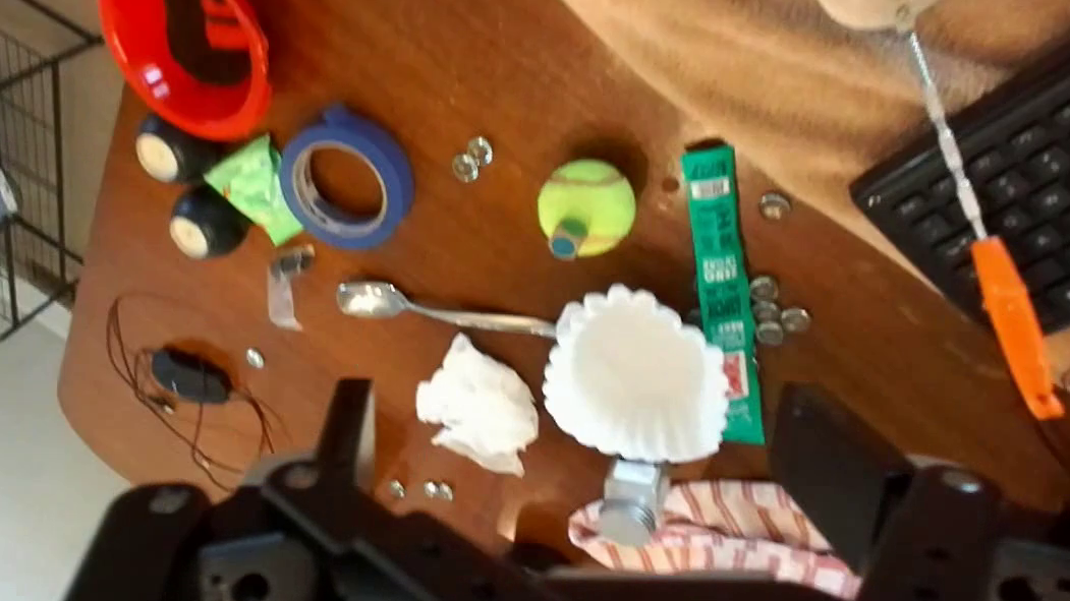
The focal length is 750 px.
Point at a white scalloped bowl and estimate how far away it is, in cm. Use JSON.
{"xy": [633, 391], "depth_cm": 61.7}
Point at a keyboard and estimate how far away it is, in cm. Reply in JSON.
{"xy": [1014, 128], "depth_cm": 36.0}
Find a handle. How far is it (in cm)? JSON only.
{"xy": [493, 321], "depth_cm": 63.6}
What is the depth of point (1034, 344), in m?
0.377
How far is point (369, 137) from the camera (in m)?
0.549
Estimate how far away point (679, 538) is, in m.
0.691
